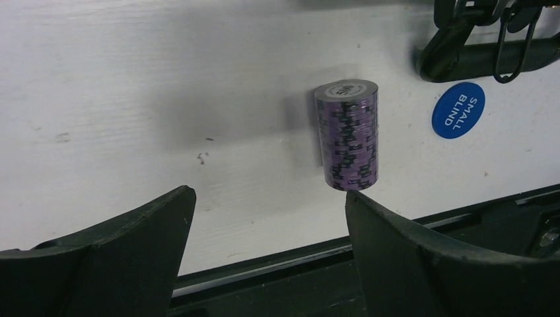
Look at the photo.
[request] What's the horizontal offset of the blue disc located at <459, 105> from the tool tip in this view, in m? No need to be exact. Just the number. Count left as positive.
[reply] -0.15
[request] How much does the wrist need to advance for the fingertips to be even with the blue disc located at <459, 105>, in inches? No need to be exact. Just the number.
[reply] 4
